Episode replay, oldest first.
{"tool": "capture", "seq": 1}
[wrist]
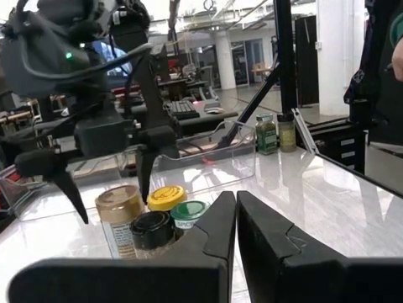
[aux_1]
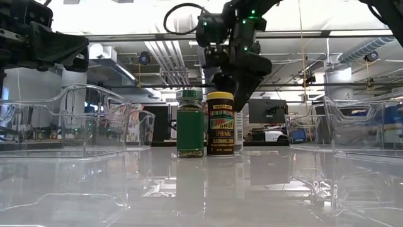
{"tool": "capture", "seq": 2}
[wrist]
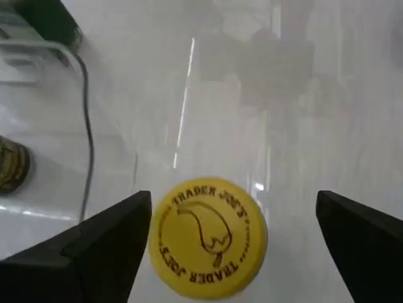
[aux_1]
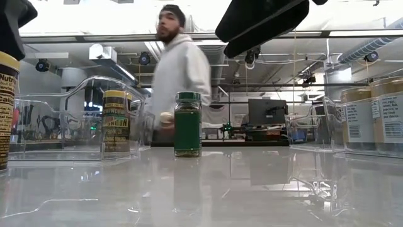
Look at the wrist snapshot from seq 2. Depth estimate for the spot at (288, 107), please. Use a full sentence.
Measured from the camera, the spot at (288, 107) is 24.4 cm away.
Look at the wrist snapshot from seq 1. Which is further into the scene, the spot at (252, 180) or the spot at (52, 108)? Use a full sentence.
Of the pair the spot at (252, 180) and the spot at (52, 108), the one farther out is the spot at (52, 108).
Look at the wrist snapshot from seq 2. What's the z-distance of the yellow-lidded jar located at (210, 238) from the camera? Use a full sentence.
Along the camera's viewing axis, the yellow-lidded jar located at (210, 238) is 10.7 cm out.
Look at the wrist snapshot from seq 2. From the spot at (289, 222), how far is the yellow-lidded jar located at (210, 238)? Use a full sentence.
Between the spot at (289, 222) and the yellow-lidded jar located at (210, 238), the distance is 12.7 cm.
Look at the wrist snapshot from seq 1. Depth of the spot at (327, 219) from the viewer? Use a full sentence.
The estimated depth of the spot at (327, 219) from the camera is 42.5 cm.
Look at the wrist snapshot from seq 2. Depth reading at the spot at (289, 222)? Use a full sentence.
Looking through the camera, the spot at (289, 222) is about 21.2 cm away.
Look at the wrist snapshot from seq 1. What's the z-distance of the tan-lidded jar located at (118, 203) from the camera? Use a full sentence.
In camera coordinates, the tan-lidded jar located at (118, 203) has a depth of 33.8 cm.
